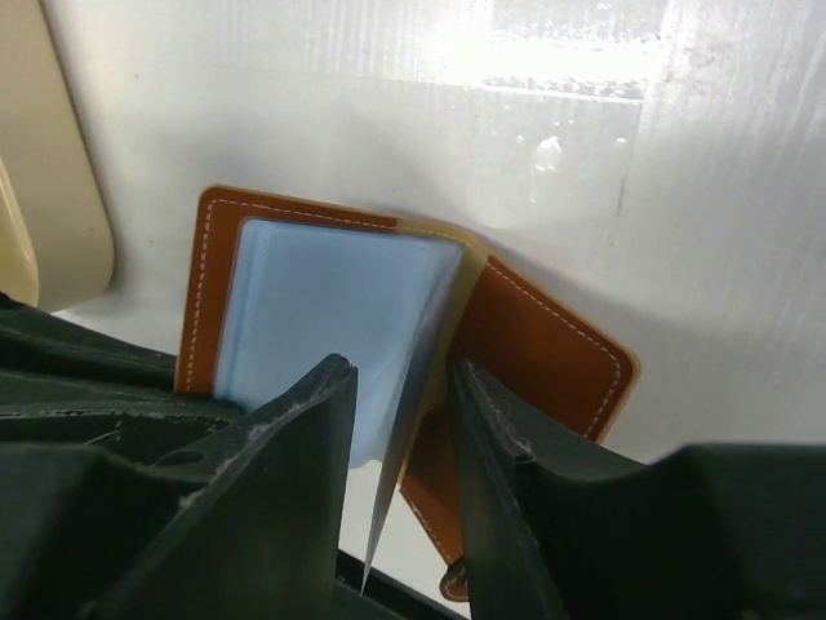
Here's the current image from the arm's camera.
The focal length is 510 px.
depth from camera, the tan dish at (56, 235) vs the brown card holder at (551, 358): farther
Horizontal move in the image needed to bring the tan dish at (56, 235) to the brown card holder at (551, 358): right.
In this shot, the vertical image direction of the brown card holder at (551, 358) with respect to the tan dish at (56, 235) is down.
